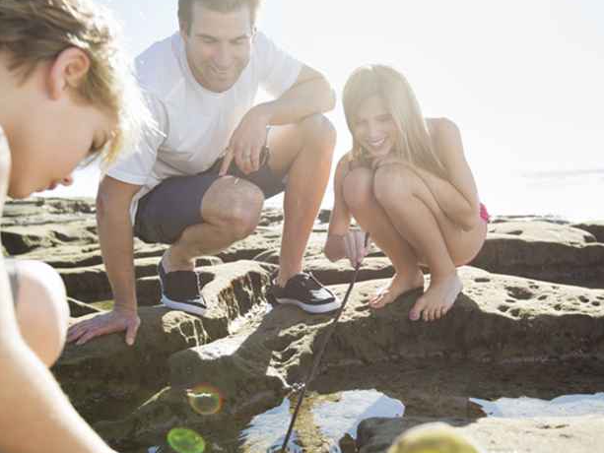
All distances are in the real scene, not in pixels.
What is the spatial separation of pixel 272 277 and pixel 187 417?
1603 mm

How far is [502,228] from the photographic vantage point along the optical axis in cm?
594

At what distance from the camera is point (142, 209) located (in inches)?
126

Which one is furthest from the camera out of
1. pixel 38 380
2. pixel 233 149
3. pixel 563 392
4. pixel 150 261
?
pixel 150 261

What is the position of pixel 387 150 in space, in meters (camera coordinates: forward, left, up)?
(3.25, -0.43, 0.39)

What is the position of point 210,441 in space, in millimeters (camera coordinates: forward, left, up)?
(2071, 299, -702)

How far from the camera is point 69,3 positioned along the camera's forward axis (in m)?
1.23

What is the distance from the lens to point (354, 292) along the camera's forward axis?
3209 mm

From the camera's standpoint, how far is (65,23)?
1210 mm

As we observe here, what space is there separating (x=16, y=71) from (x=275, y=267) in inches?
123

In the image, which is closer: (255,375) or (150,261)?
(255,375)

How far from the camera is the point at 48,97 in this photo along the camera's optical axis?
3.92 ft

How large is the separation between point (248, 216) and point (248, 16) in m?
0.95

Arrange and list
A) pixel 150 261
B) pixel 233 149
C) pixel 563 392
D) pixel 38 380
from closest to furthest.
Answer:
pixel 38 380 < pixel 563 392 < pixel 233 149 < pixel 150 261

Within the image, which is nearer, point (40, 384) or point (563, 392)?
point (40, 384)

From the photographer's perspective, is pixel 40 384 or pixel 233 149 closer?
pixel 40 384

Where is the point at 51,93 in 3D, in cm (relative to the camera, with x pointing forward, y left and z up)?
(120, 47, 25)

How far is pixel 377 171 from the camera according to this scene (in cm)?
302

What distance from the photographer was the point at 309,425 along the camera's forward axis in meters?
2.14

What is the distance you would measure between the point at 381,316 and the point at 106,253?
1245 millimetres

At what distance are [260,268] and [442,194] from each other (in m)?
1.41

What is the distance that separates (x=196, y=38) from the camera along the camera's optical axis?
2.96 meters

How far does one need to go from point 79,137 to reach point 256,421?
1.30 metres
